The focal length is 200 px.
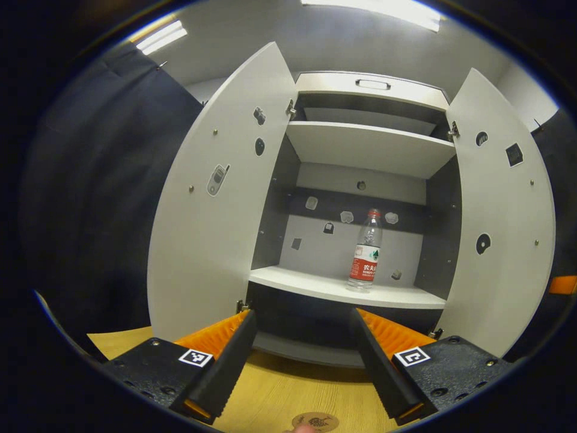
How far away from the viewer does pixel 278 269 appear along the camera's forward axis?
589mm

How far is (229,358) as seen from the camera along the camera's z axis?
0.254ft

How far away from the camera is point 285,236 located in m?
0.698

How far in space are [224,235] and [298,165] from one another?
0.484 m

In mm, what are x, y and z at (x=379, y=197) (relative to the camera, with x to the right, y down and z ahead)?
(322, -78, 626)

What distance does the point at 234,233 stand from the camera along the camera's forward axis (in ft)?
1.112

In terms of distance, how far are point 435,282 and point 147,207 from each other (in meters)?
1.169

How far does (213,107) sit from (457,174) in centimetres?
56.8

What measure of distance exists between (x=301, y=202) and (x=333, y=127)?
1.101 feet

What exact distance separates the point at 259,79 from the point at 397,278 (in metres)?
0.763

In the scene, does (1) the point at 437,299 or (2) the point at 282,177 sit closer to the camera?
(1) the point at 437,299

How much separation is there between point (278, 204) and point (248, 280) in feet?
0.897

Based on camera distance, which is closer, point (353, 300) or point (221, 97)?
point (221, 97)

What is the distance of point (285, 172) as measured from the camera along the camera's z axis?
1.916 feet

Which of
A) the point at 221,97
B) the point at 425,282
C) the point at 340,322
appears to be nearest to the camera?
the point at 221,97

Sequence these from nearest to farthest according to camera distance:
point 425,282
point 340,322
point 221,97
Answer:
point 221,97
point 425,282
point 340,322

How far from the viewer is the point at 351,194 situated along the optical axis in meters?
0.657

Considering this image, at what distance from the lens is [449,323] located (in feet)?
0.756

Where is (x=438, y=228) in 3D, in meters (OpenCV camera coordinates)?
(0.442, 0.038, 0.443)

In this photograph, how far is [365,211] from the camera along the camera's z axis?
0.633 m

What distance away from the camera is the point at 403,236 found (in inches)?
22.81

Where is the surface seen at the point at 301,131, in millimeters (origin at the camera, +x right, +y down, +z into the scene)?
(32, -275, 498)
